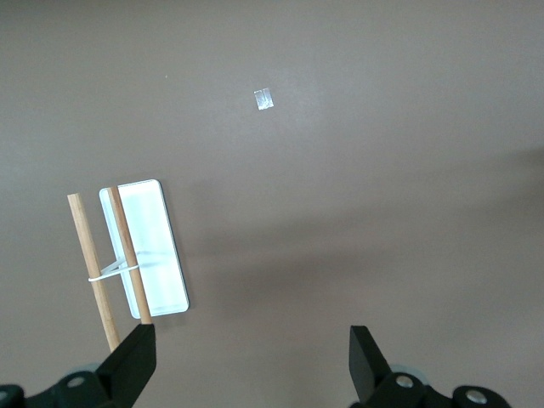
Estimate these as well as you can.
Ignoring sideways offset, the small white scrap is ahead of the fingertips along the tool axis by 38.5 cm.
To face the small white scrap head-on, the arm should shift in its camera frame up.
